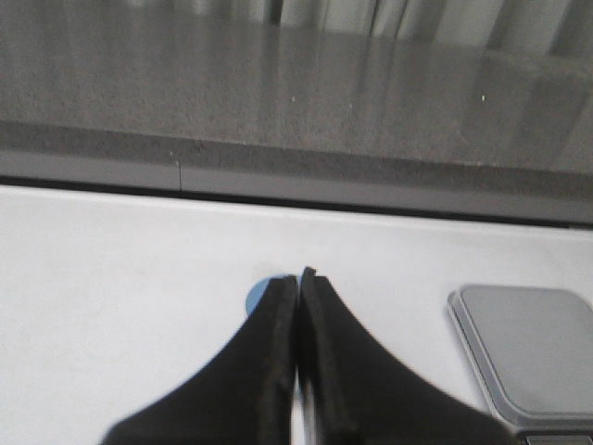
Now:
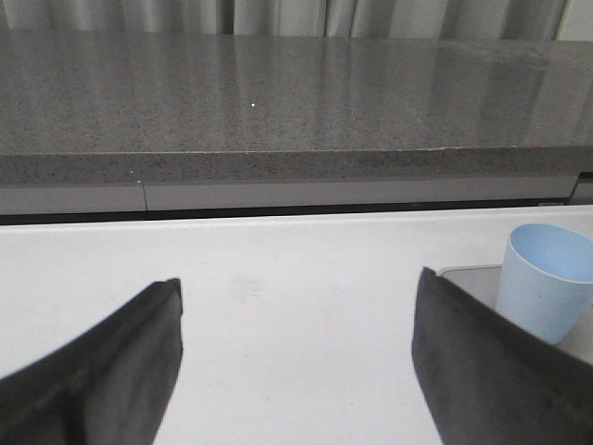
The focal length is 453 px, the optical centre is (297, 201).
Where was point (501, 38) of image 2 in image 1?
[550, 53]
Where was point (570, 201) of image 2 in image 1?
out of view
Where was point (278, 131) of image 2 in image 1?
[316, 128]
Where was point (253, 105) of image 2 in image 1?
[293, 99]
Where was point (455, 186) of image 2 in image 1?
[486, 202]
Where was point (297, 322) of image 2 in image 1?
hidden
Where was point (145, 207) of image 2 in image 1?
[180, 187]
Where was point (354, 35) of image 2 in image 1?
[400, 37]
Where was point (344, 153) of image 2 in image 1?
[379, 157]
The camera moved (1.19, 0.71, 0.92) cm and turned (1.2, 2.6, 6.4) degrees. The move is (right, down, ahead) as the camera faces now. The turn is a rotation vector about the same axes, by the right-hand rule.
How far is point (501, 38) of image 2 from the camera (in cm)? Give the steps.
Same point in image 1: (550, 53)
Lens distortion: small
With the camera's turn undone = (550, 53) rotated by (-1.2, -2.6, -6.4) degrees = (505, 41)
Disparity in x = 505 - 501 = 4 px, too small to triangulate
Estimated depth ≈ 116.3 cm
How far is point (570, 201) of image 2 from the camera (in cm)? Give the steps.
Same point in image 1: out of view, so can't triangulate
Estimated depth ≈ 66.0 cm
